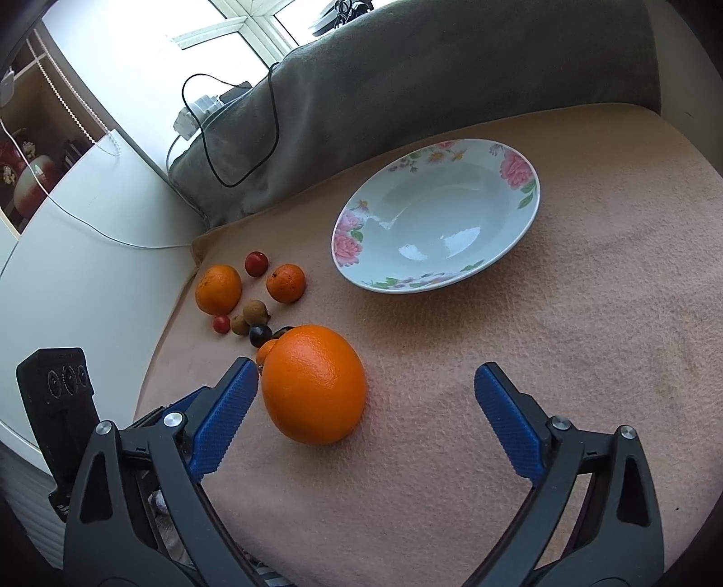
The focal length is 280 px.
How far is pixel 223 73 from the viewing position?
0.616 meters

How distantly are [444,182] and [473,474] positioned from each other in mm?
236

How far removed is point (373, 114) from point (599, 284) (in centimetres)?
28.3

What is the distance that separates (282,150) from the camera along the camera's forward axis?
13.49 inches

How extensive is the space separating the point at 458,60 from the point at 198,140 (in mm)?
426

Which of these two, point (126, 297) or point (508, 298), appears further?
point (126, 297)

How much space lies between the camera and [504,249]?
5.57 inches

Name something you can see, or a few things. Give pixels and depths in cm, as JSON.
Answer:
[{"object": "plate", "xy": [348, 270], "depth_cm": 21.0}, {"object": "big orange", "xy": [313, 384], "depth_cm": 13.3}]

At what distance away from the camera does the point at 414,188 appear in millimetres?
258

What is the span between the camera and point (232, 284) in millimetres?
334

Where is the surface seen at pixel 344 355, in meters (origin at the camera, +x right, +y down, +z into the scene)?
(-0.010, 0.038, 0.148)

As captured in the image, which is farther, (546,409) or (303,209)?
(303,209)

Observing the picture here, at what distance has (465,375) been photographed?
0.141m

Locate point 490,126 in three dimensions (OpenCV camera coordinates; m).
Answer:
(0.146, -0.182, 0.256)

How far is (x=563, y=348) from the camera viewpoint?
117 millimetres

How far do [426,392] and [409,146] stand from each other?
285mm

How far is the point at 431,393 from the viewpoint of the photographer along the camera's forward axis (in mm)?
145

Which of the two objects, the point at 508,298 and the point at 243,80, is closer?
the point at 508,298
